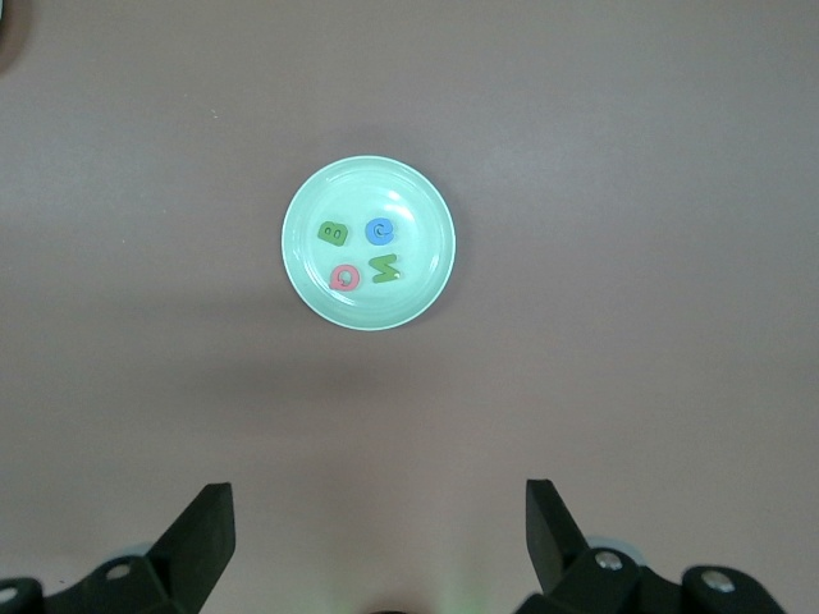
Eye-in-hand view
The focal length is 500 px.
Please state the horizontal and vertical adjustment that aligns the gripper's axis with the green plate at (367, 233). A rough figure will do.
Move the gripper 4 cm to the left and 10 cm up.
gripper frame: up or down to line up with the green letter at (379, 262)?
In the gripper's frame, the vertical direction toward the green letter at (379, 262) is up.
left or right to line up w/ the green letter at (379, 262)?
Should be left.
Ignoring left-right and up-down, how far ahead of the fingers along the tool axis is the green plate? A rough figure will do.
43 cm.
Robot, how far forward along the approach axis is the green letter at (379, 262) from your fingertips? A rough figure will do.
Roughly 44 cm.
